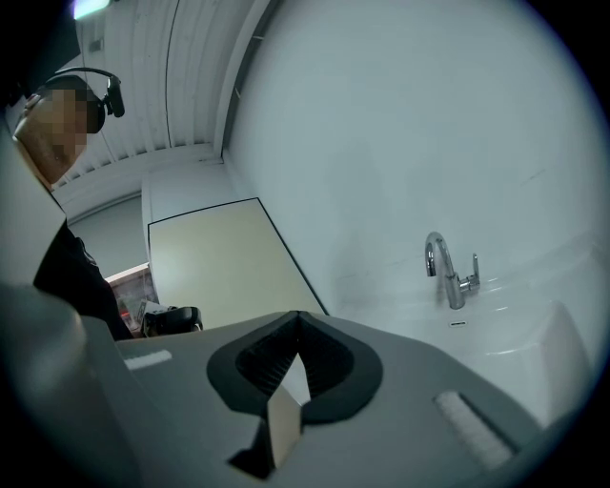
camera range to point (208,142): 1.547 metres.
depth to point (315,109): 0.556 metres.
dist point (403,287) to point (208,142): 2.517 metres.
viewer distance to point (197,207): 1.344 metres.
